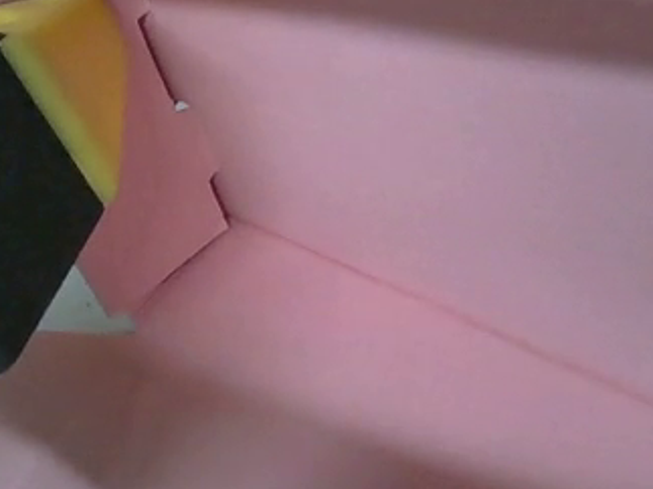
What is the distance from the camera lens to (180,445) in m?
0.179

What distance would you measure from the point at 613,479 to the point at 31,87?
0.400 ft

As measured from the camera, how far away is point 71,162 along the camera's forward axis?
0.134 meters

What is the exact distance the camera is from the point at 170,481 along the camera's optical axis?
6.86 inches

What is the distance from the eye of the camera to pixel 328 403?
0.569ft

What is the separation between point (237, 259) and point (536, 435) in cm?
8.5

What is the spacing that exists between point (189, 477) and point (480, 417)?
6.4 cm

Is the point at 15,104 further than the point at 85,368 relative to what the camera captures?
No

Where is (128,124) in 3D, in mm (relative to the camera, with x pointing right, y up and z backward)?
(-43, 26, -170)

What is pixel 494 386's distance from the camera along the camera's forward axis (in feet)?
0.540

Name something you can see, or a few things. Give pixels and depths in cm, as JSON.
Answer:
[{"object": "pink floor", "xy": [370, 469], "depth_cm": 16.3}]

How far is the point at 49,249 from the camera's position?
0.136 m

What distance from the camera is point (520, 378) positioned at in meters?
0.164

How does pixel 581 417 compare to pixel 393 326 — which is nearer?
pixel 581 417

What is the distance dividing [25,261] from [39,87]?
3.0 cm

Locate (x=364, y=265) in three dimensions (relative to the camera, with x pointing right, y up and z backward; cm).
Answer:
(0.8, -0.5, -18.4)

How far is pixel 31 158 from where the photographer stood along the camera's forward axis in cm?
12.7

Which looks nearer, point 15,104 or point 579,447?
point 15,104
